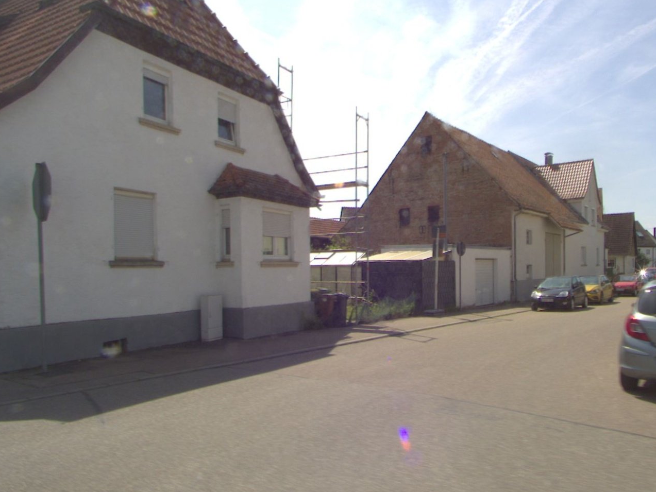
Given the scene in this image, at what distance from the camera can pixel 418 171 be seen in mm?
29274

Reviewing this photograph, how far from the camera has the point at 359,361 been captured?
898cm

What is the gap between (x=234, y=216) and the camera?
1225 centimetres

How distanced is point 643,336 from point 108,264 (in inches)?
358

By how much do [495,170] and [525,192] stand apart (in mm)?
2514

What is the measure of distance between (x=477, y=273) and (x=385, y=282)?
5.94 m

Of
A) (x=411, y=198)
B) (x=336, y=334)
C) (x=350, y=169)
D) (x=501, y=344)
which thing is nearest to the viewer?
(x=501, y=344)

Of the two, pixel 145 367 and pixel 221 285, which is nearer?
pixel 145 367

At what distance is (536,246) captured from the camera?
91.9 ft

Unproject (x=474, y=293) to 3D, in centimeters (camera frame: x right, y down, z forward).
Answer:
(659, 203, 2215)

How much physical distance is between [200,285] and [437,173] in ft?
63.6

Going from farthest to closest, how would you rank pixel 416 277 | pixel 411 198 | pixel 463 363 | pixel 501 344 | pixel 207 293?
pixel 411 198 > pixel 416 277 > pixel 207 293 > pixel 501 344 > pixel 463 363

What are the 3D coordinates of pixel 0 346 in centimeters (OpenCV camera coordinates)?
(-513, 154, 829)

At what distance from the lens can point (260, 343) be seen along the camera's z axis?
11.4 metres

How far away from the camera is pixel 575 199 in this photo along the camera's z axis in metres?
36.3

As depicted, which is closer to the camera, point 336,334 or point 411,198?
point 336,334

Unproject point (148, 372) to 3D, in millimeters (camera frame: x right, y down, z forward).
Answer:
(-2880, 1967, 8299)

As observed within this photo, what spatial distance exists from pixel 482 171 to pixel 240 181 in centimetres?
1808

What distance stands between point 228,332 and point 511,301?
58.1 ft

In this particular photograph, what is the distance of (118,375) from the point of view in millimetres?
7994

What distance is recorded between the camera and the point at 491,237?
26140mm

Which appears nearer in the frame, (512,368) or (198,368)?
(512,368)

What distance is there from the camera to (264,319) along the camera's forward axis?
1248 cm
